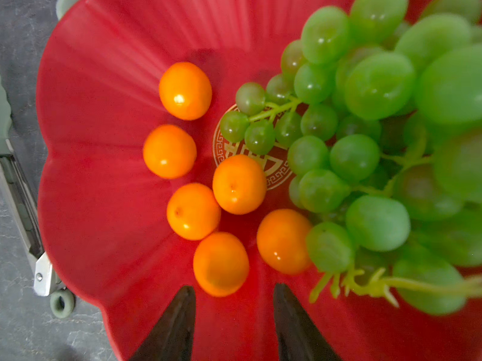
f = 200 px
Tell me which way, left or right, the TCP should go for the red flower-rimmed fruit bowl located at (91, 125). Left!
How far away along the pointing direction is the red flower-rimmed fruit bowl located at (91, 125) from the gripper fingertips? Still 0.07 m.
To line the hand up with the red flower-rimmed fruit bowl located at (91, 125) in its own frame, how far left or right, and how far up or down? It's 0.09 m to the left and 0.06 m up in the gripper's frame.
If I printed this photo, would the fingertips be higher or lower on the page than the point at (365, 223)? The fingertips are lower in the photo.
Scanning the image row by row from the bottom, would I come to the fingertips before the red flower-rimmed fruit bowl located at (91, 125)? Yes.
